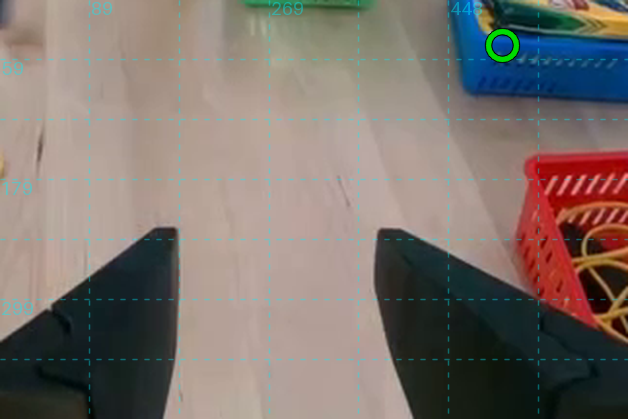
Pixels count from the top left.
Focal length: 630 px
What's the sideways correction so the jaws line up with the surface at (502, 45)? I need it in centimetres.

14.0 cm right

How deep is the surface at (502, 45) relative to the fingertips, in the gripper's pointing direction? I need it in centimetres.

approx. 24.7 cm

